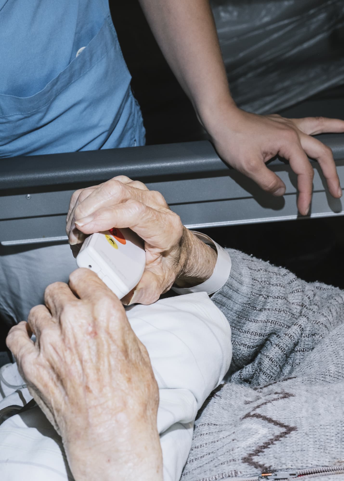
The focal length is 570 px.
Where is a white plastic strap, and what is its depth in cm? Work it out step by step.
Pixel: (217, 272)
Edges: (203, 291), (219, 245)
Apparent size = √((219 − 203)² + (291 − 245)²) = 49 px
True size ≈ 5.2 cm
Depth = focal length × true size / apparent size = 570 × 5.2 / 49 = 60.5 cm
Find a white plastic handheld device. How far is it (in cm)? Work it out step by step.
Pixel: (114, 258)
Edges: (87, 237), (139, 279)
Apparent size = √((139 − 87)² + (279 − 237)²) = 67 px
True size ≈ 5.2 cm
Depth = focal length × true size / apparent size = 570 × 5.2 / 67 = 44.2 cm
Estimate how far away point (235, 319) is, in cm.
60.9
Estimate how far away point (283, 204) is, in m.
0.768
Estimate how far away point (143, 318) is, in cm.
49.7
